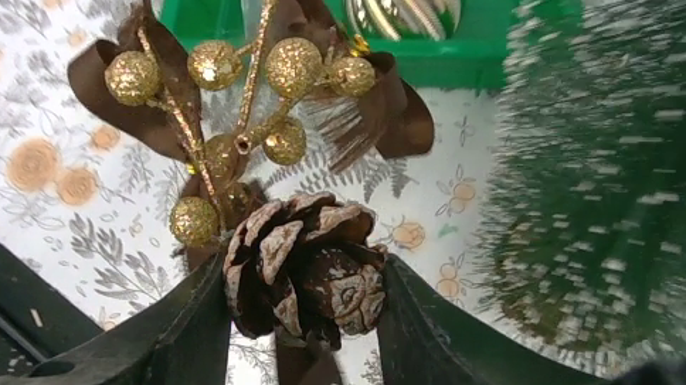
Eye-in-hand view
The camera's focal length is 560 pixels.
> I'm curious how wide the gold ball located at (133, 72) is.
1.4 centimetres, roughly.
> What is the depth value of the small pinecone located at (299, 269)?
12.6 centimetres, roughly.
